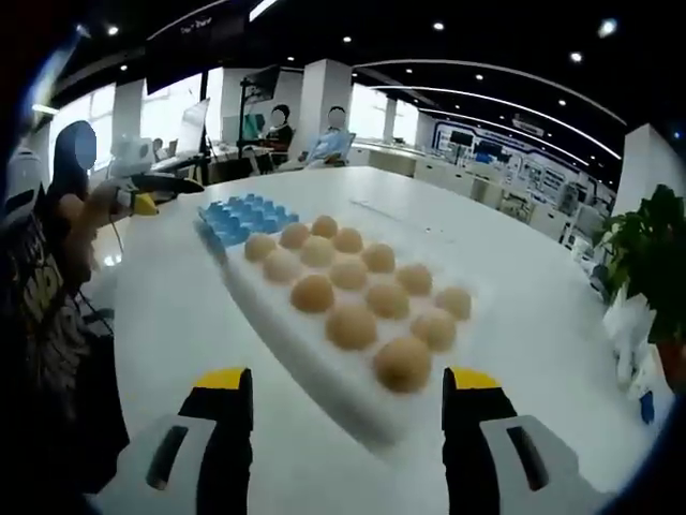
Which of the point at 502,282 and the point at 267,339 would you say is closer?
the point at 267,339

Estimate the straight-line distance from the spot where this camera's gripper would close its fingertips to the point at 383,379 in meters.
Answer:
0.033

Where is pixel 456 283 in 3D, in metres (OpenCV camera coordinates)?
(0.135, 0.024, 0.257)

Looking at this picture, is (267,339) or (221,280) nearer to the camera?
(267,339)

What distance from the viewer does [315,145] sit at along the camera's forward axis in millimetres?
2284

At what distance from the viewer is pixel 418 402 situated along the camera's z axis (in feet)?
0.433

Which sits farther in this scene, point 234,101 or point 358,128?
point 358,128

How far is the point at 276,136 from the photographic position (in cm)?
229.5

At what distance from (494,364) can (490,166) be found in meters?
3.006

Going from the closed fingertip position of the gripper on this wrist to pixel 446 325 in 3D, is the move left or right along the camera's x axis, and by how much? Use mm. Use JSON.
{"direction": "right", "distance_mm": 73}

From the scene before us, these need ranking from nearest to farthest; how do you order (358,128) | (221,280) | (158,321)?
1. (158,321)
2. (221,280)
3. (358,128)

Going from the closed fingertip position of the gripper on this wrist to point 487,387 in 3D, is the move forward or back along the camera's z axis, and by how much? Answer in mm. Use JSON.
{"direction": "back", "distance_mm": 55}

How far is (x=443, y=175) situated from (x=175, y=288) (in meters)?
2.824

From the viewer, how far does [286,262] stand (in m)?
0.239

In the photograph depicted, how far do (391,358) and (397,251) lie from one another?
0.618 ft

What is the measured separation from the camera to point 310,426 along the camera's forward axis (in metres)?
0.136

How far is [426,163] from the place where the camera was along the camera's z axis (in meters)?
2.549

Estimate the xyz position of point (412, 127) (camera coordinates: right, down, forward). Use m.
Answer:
(2.204, -4.694, 6.442)

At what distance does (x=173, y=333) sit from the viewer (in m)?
0.181

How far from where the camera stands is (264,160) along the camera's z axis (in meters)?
2.171

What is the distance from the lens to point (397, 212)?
0.553m

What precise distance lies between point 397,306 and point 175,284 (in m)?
0.287

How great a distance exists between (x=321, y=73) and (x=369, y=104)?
8.239 feet

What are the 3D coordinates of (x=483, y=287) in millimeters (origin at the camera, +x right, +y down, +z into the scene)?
(182, 30, 261)

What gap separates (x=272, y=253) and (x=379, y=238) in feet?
0.546

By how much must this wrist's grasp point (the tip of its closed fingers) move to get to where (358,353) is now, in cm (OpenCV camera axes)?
(-0.3, 1.3, 3.7)

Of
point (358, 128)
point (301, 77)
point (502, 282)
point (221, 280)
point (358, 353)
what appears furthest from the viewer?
point (358, 128)
